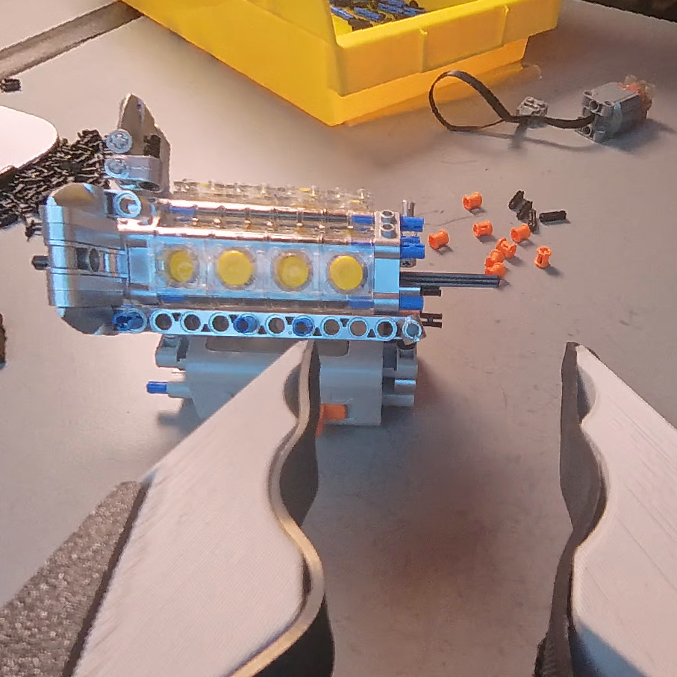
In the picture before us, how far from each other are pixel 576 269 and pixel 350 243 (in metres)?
0.155

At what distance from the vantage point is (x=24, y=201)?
12.95 inches

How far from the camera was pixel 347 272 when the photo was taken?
18.5 centimetres

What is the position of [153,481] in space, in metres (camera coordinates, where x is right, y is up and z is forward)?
(-0.027, -0.023, 0.097)

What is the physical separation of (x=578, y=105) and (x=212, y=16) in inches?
9.70

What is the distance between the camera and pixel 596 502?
0.281 ft

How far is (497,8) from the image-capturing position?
396 mm

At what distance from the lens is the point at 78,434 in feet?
0.746

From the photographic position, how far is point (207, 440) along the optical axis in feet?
0.348

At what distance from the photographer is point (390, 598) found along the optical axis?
0.176m

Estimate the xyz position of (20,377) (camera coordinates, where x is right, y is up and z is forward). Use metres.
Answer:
(-0.113, -0.018, 0.249)

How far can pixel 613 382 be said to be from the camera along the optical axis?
110mm

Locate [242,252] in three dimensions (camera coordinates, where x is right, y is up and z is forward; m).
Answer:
(-0.025, 0.023, 0.187)

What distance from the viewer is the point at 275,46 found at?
0.386 m
